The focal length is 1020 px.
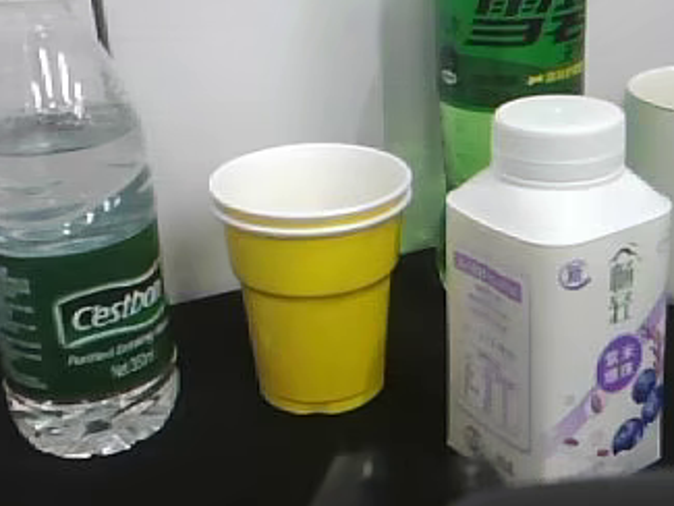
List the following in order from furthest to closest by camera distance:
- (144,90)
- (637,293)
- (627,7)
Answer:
(627,7) > (144,90) > (637,293)

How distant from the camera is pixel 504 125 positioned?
0.966 feet

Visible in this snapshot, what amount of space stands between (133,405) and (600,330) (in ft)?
0.518

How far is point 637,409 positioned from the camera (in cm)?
31.5

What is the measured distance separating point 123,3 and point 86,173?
0.108 metres

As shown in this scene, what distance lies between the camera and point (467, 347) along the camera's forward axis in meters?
0.320

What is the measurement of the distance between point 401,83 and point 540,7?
0.097 m

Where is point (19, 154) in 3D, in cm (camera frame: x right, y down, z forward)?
(-9.5, -3.0, 31.3)

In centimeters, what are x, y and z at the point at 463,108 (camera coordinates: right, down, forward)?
(5.0, -5.7, 40.3)

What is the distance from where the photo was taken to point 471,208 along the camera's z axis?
303mm

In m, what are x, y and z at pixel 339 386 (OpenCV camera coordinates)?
(0.001, 0.048, 0.363)

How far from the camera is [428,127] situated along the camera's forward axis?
0.477 metres

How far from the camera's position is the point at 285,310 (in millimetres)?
350

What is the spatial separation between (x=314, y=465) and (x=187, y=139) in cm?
16.0

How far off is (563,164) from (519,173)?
0.043 ft

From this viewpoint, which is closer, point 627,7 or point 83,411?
point 83,411

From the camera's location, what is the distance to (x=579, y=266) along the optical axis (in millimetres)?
284

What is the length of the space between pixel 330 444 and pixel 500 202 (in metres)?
0.107

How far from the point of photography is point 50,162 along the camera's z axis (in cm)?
31.5

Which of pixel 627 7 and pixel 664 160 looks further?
pixel 627 7

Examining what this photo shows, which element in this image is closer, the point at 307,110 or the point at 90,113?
the point at 90,113

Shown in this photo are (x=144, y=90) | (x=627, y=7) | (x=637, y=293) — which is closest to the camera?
(x=637, y=293)

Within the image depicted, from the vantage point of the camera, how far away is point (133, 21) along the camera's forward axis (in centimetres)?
40.5
